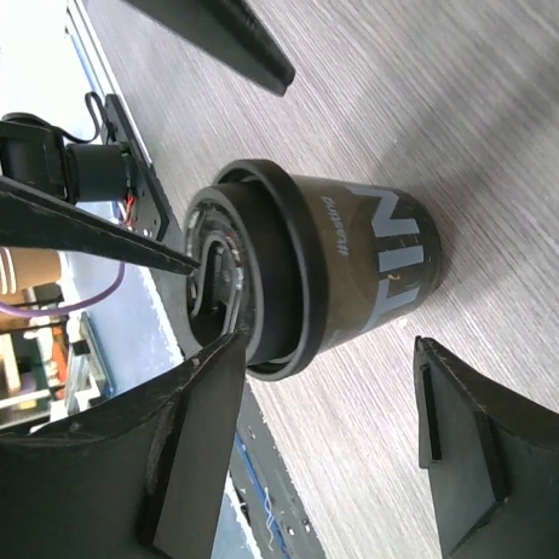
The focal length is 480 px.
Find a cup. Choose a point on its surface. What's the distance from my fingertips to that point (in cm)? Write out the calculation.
Where the fingertips would meet: at (325, 347), depth: about 14.9 cm
Cup: at (312, 260), depth: about 15.8 cm
Forward = object depth - fingertip depth = 15.8 - 14.9 = 0.9 cm
Right of the fingertips: about -0.4 cm
Down from the fingertips: about -2.8 cm
Distance = sqrt(forward^2 + right^2 + down^2) = sqrt(0.9^2 + (-0.4)^2 + (-2.8)^2) = 3.0 cm
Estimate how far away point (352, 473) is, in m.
0.32
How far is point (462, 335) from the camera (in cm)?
23.1
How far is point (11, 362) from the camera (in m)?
3.31
